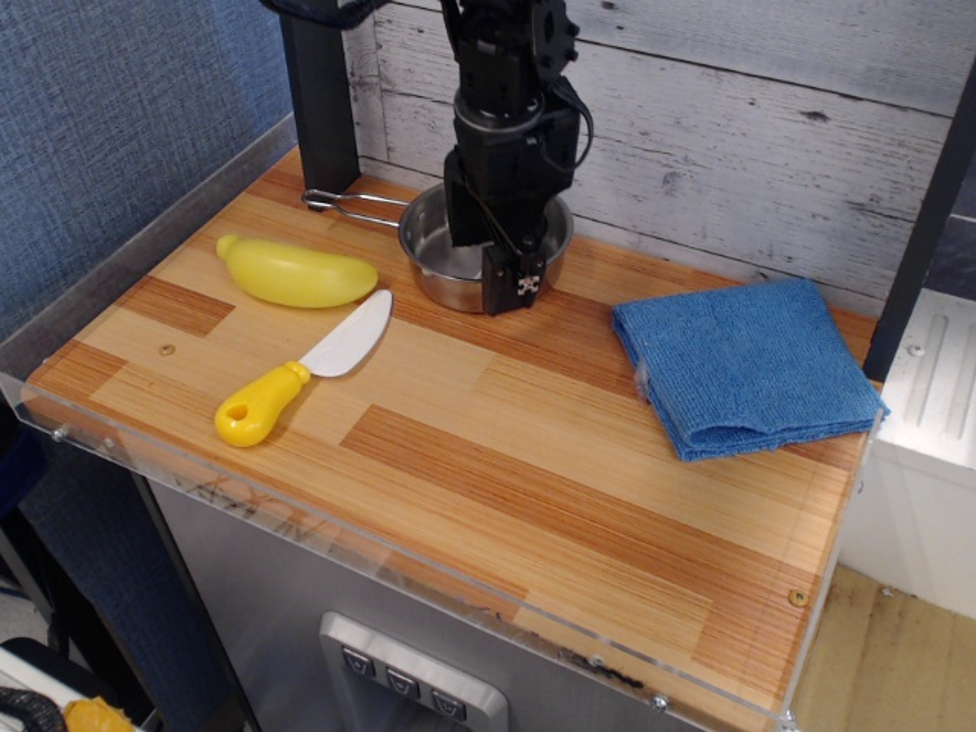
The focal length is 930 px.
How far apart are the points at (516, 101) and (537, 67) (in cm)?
1.9
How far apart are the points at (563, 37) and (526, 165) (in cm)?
6.1
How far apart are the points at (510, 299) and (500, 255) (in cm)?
4.1
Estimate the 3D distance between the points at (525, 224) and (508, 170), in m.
0.026
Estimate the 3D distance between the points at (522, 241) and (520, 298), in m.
0.058
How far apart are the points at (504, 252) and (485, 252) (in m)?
0.010
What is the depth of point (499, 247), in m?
0.436
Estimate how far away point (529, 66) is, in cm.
38.8
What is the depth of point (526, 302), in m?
0.476
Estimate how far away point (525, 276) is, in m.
0.430
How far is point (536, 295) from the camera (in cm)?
46.4
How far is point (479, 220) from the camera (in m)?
0.500
